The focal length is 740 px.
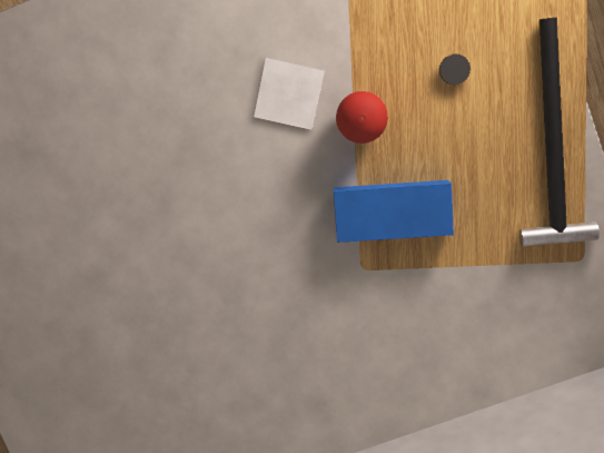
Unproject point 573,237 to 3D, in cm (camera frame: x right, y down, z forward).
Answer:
(39.6, 1.6, 106.6)

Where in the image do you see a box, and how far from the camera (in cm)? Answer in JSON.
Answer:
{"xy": [394, 210], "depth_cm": 106.4}

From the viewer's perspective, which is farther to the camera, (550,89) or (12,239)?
(12,239)

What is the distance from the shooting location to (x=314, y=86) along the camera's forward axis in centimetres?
106.8

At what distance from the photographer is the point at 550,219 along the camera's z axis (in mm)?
1074

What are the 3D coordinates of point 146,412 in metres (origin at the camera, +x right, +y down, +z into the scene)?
(-0.246, 0.293, 1.186)

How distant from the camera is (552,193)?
1060mm

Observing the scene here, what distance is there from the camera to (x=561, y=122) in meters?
1.041

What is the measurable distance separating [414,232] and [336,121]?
0.195 metres

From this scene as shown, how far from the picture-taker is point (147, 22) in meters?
1.069

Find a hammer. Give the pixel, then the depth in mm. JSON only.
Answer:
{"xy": [554, 153], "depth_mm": 1045}

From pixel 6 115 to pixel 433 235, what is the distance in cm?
65.5

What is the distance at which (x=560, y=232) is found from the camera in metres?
1.066

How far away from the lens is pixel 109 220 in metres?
1.129

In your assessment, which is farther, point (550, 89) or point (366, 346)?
point (366, 346)

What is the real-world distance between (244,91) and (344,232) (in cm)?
25.2

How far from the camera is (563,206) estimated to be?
41.76 inches

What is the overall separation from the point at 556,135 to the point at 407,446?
516 millimetres

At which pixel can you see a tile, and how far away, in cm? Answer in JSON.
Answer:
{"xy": [288, 94], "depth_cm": 107.2}

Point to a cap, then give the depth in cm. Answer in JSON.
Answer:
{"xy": [454, 69], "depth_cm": 104.3}
